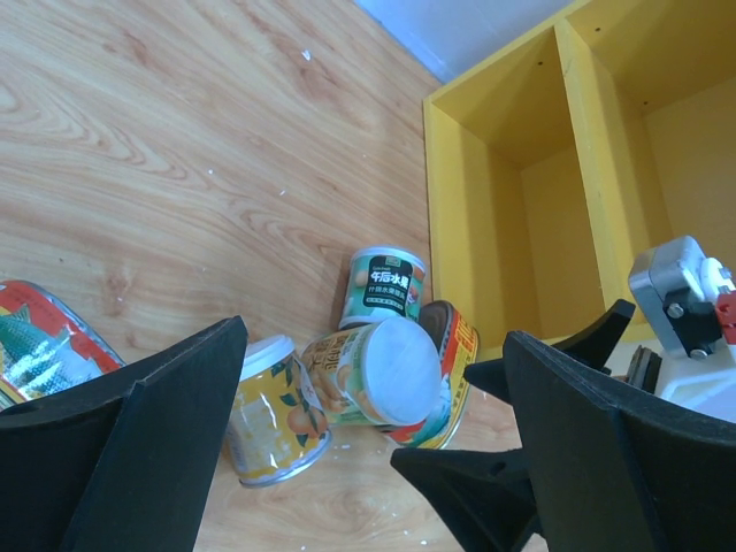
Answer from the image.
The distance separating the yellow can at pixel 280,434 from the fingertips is one hundred forty-three millimetres.
